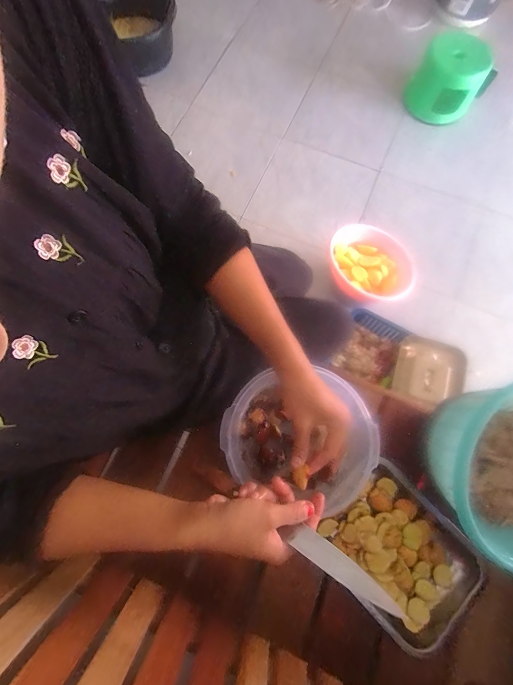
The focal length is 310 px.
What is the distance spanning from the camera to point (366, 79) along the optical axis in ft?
4.321

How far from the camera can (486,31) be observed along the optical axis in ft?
4.185

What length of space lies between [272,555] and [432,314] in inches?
38.66

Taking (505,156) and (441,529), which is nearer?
(441,529)

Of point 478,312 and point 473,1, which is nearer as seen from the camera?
point 478,312

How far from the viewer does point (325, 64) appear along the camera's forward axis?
53.19 inches

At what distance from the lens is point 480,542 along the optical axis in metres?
0.356

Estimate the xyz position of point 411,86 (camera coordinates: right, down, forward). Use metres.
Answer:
(0.626, -1.031, 1.258)

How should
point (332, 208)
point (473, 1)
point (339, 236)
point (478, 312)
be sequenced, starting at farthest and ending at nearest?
1. point (473, 1)
2. point (332, 208)
3. point (478, 312)
4. point (339, 236)

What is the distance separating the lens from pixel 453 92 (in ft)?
3.649

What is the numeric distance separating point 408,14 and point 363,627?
7.626 ft

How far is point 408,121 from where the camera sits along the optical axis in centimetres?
125.1

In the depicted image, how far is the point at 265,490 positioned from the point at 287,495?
0.026 m

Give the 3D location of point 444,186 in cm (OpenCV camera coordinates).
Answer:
(72.0, -59.5, 119.2)

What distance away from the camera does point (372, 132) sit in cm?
124.1

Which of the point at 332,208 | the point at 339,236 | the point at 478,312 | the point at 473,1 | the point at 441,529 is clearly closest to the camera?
the point at 441,529

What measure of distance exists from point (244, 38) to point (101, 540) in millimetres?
1735

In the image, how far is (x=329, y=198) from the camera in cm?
116.2

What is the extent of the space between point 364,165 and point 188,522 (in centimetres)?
130.2

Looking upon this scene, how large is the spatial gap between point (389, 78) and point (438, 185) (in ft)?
1.874

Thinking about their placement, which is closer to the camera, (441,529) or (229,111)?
(441,529)

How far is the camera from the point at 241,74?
4.120ft

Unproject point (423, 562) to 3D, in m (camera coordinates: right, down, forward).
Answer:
(0.265, 0.349, 0.495)
